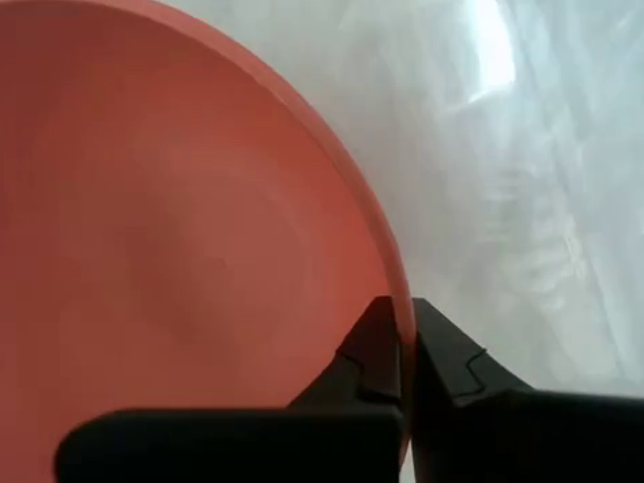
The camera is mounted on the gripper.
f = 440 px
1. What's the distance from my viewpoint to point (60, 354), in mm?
147 mm.
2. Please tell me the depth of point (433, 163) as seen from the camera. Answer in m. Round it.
0.17 m.
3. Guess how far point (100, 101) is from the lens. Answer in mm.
123 mm.
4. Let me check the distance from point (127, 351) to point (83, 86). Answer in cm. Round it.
8 cm.
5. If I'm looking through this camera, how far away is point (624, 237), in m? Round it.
0.16 m.
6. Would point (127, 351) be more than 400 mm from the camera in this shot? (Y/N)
N.
